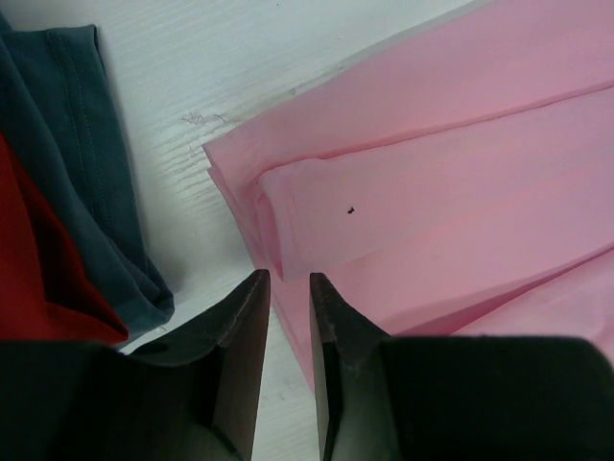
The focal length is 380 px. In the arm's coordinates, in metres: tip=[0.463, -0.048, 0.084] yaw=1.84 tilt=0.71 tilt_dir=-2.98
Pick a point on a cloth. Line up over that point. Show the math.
Cloth: pixel (427, 178)
Going straight down, the gripper lands at: (285, 256)
Gap right in the image ≈ 0.075 m
Gap up in the image ≈ 0.039 m
Image right, in the arm's axes = (cos(yaw), sin(yaw)) = (cos(1.84), sin(1.84)) = (-0.266, 0.964)
Image up, in the arm's axes = (-sin(yaw), cos(yaw)) = (-0.964, -0.266)
Move = gap right · image right + gap up · image up = 0.075 · (-0.266, 0.964) + 0.039 · (-0.964, -0.266) = (-0.058, 0.062) m
New position = tip + move = (0.463, -0.048) + (-0.058, 0.062) = (0.405, 0.014) m
Length of the move = √((-0.058)² + 0.062²) = 0.085 m
Lined up before moving (within 0.02 m)? 0.085 ≥ 0.02, so no
